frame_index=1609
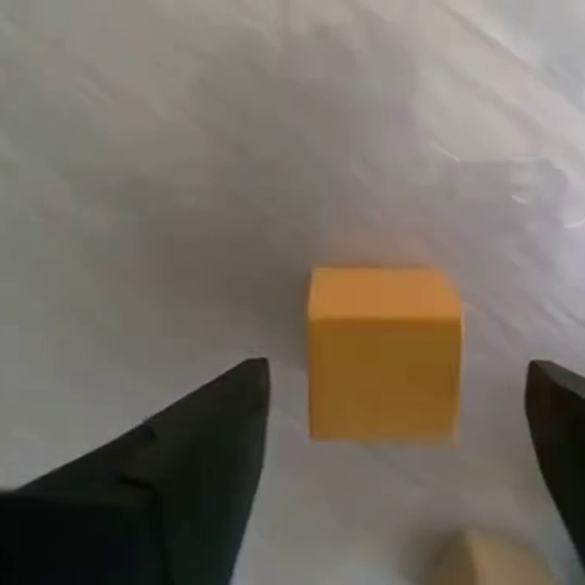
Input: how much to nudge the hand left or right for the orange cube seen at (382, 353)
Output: 0.005m left
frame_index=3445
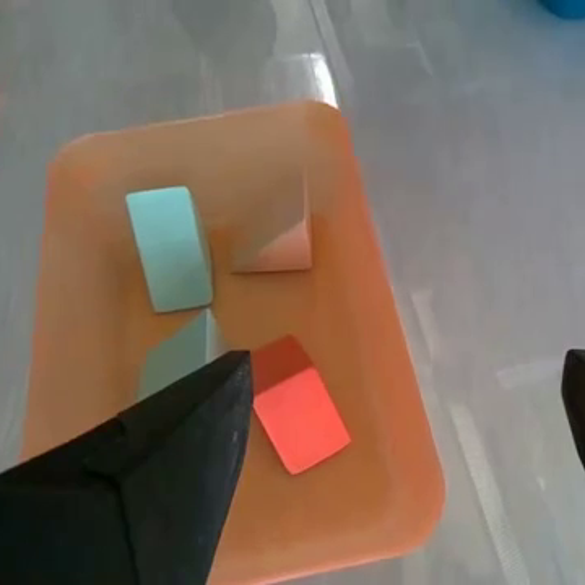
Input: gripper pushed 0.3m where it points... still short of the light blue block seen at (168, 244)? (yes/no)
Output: no
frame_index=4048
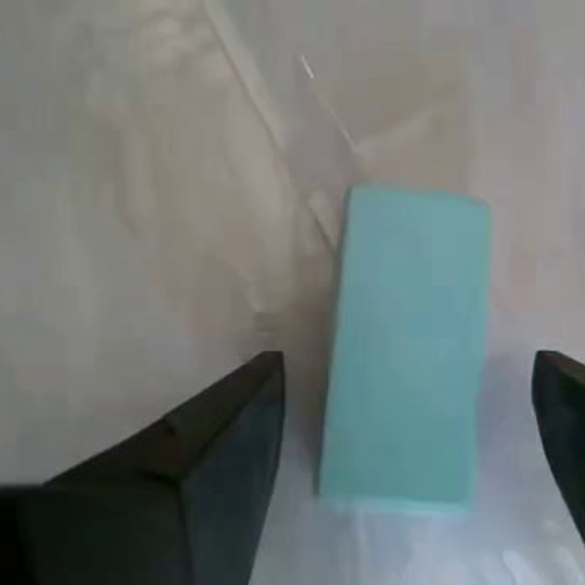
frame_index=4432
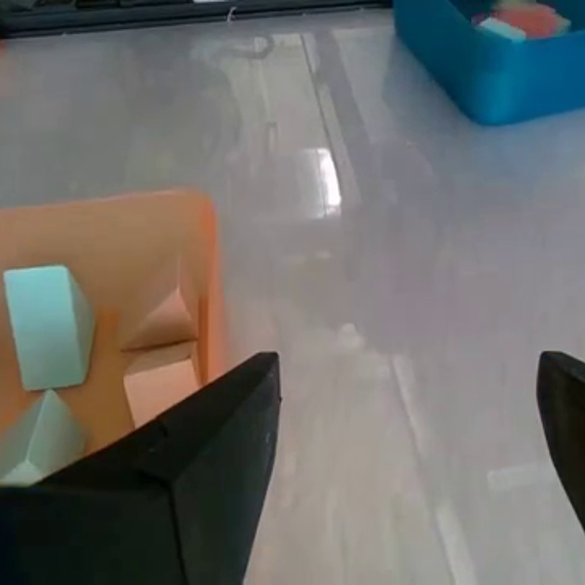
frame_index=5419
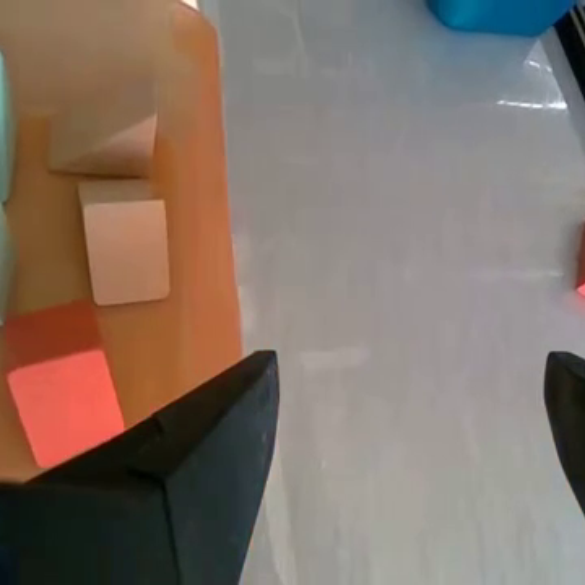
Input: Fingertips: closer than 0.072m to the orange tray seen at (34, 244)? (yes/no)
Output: no
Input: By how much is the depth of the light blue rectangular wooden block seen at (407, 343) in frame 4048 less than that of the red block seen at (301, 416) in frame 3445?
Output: 0.113m
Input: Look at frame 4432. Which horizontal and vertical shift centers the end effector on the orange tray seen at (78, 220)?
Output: 0.138m left, 0.002m up
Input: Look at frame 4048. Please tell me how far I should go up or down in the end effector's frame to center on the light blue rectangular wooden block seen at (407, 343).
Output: 0.011m up
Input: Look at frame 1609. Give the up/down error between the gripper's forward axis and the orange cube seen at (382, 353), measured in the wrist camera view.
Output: 0.011m up
